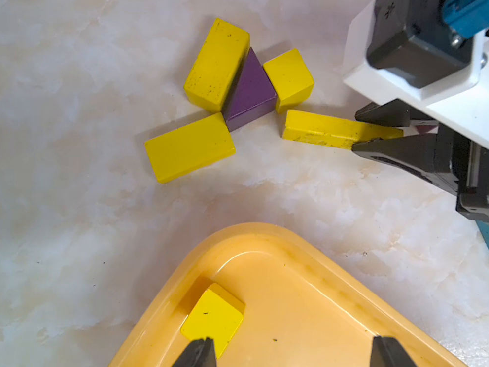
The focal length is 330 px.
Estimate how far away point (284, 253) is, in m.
0.245
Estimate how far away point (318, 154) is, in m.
0.269
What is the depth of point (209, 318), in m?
0.209
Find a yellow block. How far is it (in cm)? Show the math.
Location: (192, 146)
Endpoints: (150, 163), (229, 132)
Apparent span = sqrt((229 - 150)^2 + (163 - 132)^2) = 85 px
Real span: about 6.0 cm
Distance from the camera = focal length * real span / apparent span = 330 * 6.0 / 85 = 23.3 cm
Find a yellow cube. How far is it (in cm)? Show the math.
Location: (215, 319)
Endpoints: (194, 306), (235, 332)
Apparent span = sqrt((235 - 194)^2 + (332 - 306)^2) = 49 px
Real span: about 3.0 cm
Distance from the camera = focal length * real span / apparent span = 330 * 3.0 / 49 = 20.2 cm
